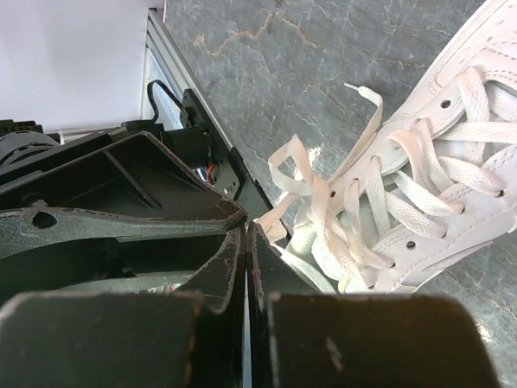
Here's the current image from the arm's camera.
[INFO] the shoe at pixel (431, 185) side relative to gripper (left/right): right
